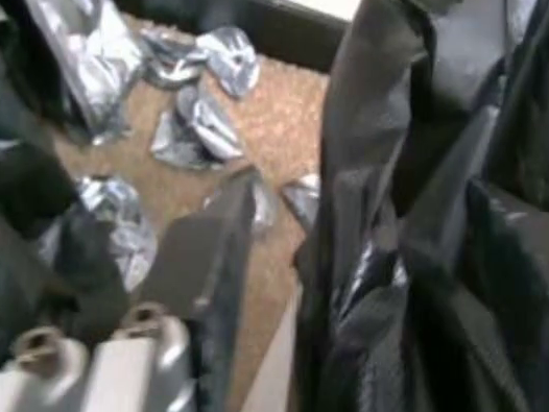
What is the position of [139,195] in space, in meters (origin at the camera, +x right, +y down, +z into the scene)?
(-0.102, -0.006, 0.397)

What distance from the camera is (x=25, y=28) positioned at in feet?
1.084

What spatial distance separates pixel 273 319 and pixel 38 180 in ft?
0.582

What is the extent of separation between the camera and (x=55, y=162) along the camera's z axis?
1.042ft

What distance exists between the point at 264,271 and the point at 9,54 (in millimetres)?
205

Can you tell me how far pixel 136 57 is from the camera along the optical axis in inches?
15.44

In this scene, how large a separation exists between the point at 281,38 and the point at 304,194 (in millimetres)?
121

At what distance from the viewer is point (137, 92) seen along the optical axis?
43.4cm

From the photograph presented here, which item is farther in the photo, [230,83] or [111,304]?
[230,83]

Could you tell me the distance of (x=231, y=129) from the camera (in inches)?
17.70

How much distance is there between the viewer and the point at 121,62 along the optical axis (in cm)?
38.3

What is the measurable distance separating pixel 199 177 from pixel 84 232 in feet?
0.372

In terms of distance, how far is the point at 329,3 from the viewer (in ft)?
1.544

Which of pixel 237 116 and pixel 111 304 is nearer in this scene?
pixel 111 304

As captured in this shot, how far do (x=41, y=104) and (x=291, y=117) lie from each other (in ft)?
0.697

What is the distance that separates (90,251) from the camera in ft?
1.061

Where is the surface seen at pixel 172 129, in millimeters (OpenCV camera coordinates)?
(-83, -47, 431)

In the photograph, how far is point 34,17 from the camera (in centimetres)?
32.7

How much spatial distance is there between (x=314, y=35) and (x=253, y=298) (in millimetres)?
207

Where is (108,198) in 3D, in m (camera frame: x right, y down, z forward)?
(-0.120, -0.004, 0.381)
